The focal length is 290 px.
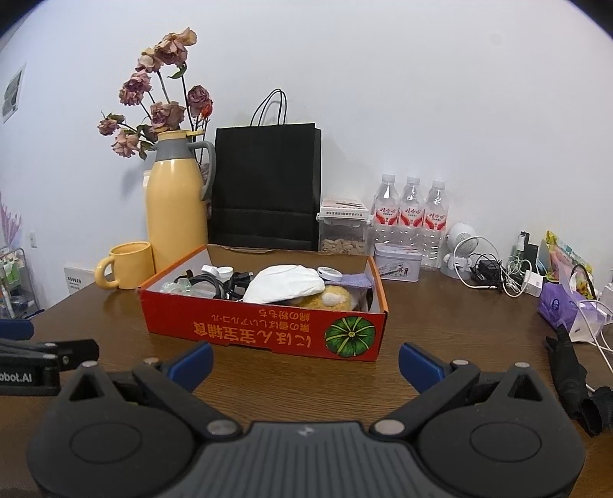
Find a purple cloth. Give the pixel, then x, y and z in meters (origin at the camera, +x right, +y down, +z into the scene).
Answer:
(354, 280), at (0.071, 0.006, 0.423)

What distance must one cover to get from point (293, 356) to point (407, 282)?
13.90 inches

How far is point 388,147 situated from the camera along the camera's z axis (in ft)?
2.061

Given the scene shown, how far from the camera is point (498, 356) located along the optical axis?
0.334 meters

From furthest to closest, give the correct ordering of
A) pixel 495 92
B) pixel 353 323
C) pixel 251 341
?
pixel 495 92 → pixel 251 341 → pixel 353 323

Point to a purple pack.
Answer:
[561, 302]

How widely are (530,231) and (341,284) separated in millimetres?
629

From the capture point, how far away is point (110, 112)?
719 mm

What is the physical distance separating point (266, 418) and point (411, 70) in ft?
2.546

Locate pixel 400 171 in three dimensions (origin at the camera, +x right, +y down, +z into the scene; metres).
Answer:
(0.231, -0.258, 0.644)

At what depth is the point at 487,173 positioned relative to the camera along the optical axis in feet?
1.942

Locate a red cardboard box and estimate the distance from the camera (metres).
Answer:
[264,330], 0.333 metres

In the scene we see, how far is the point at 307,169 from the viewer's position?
575mm

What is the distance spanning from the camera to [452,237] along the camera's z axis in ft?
2.016

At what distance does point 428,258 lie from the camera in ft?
2.158

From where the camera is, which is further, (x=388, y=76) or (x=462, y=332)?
(x=388, y=76)

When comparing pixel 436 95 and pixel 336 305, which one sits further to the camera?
pixel 436 95

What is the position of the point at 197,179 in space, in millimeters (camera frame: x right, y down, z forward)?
(-227, -201, 540)

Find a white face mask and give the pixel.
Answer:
[285, 287]

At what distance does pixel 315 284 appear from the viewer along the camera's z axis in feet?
1.268

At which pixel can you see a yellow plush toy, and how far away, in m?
(329, 298), 0.384 m

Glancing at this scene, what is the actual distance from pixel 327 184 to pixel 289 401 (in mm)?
556

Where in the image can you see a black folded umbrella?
[575, 379]
